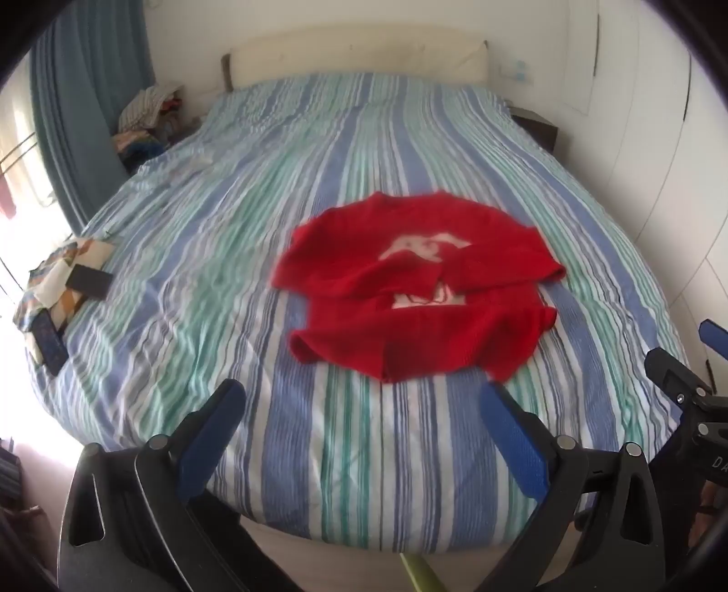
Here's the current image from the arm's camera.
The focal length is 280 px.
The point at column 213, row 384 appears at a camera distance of 31 cm.
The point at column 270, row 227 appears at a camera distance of 51 cm.
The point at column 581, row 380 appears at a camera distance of 29 cm.
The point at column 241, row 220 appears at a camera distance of 54 cm.
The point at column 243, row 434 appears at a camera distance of 27 cm.
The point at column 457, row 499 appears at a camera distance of 22 cm.
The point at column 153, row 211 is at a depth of 64 cm.
